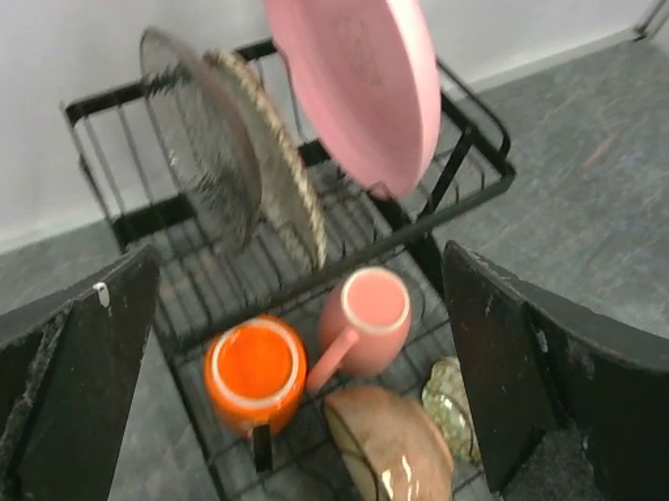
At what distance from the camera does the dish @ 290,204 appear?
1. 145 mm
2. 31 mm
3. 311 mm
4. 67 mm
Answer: 3.
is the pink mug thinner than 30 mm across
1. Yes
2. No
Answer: 2.
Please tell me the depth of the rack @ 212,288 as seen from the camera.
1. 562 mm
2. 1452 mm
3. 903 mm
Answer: 1.
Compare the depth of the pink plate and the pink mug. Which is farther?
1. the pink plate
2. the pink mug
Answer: 2.
